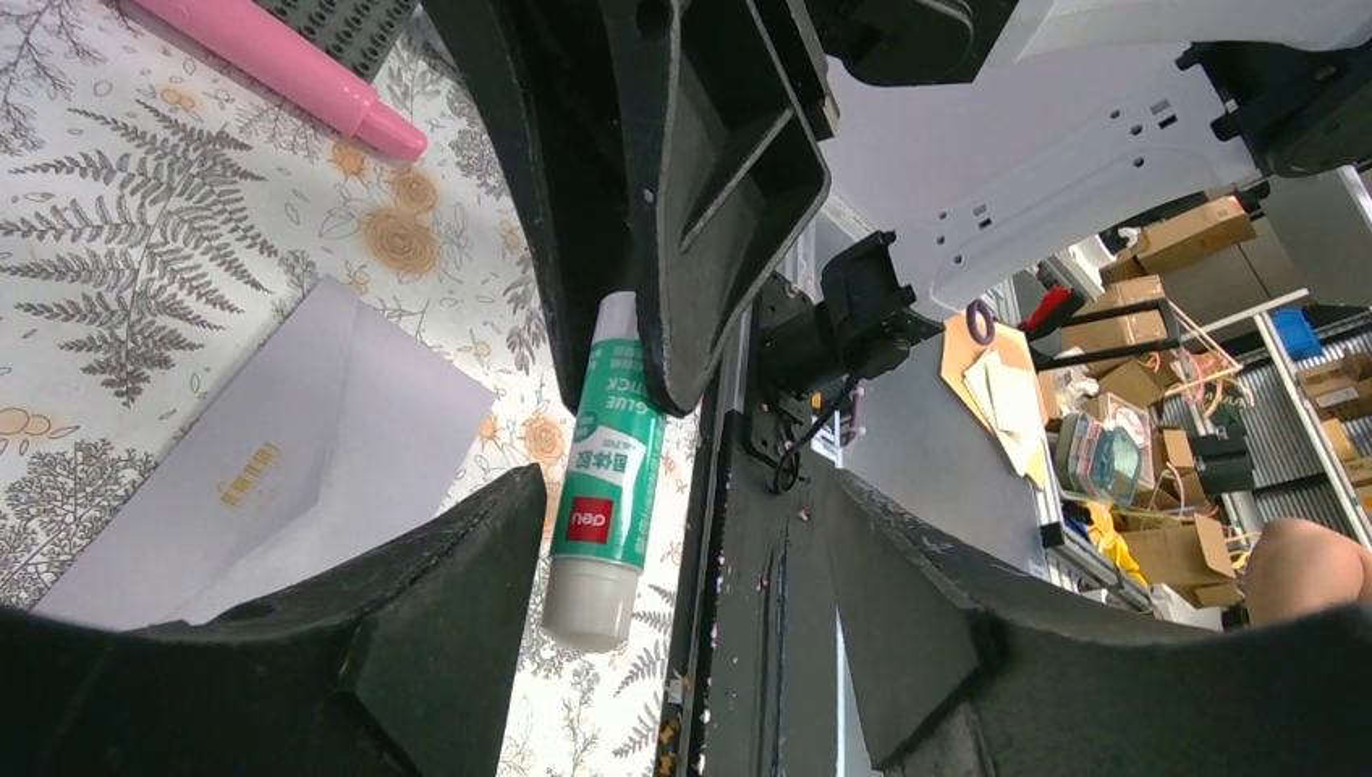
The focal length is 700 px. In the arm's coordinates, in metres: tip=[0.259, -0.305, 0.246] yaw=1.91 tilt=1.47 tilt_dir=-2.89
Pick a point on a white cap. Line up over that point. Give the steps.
White cap: pixel (588, 602)
Going straight down, the gripper lands at: (342, 661)
Gap right in the image ~ -0.016 m (measured parallel to the ground, though from here the point appears right of the landing spot)
Gap up in the image ~ -0.028 m (measured parallel to the ground, though from here the point appears above the landing spot)
Image right, in the arm's axes = (cos(yaw), sin(yaw)) = (cos(1.91), sin(1.91)) = (-0.333, 0.943)
Image up, in the arm's axes = (-sin(yaw), cos(yaw)) = (-0.943, -0.333)
Move = gap right * image right + gap up * image up = -0.016 * (-0.333, 0.943) + (-0.028) * (-0.943, -0.333) = (0.032, -0.006) m
Target = tip + move = (0.259, -0.305) + (0.032, -0.006) = (0.291, -0.311) m
Distance to move = sqrt(0.032**2 + (-0.006)**2) = 0.033 m
Lined up already (within 0.02 m)? 0.033 >= 0.02, so no
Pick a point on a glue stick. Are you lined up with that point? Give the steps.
Glue stick: pixel (617, 437)
Going straight down, the gripper lands at: (342, 661)
Gap right in the image ~ -0.018 m (measured parallel to the ground, though from here the point appears right of the landing spot)
Gap up in the image ~ 0.004 m
Image right, in the arm's axes = (cos(yaw), sin(yaw)) = (cos(1.91), sin(1.91)) = (-0.333, 0.943)
Image up, in the arm's axes = (-sin(yaw), cos(yaw)) = (-0.943, -0.333)
Move = gap right * image right + gap up * image up = -0.018 * (-0.333, 0.943) + 0.004 * (-0.943, -0.333) = (0.002, -0.018) m
Target = tip + move = (0.259, -0.305) + (0.002, -0.018) = (0.261, -0.323) m
Distance to move = sqrt(0.002**2 + (-0.018)**2) = 0.018 m
Lined up (within 0.02 m)? 0.018 < 0.02, so yes
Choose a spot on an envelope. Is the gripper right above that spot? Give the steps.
Envelope: pixel (311, 465)
Going straight down, the gripper lands at: (342, 661)
Gap right in the image ~ -0.036 m
Gap up in the image ~ 0.081 m
Image right, in the arm's axes = (cos(yaw), sin(yaw)) = (cos(1.91), sin(1.91)) = (-0.333, 0.943)
Image up, in the arm's axes = (-sin(yaw), cos(yaw)) = (-0.943, -0.333)
Move = gap right * image right + gap up * image up = -0.036 * (-0.333, 0.943) + 0.081 * (-0.943, -0.333) = (-0.064, -0.061) m
Target = tip + move = (0.259, -0.305) + (-0.064, -0.061) = (0.195, -0.366) m
Distance to move = sqrt((-0.064)**2 + (-0.061)**2) = 0.088 m
Lined up (within 0.02 m)? 0.088 >= 0.02, so no
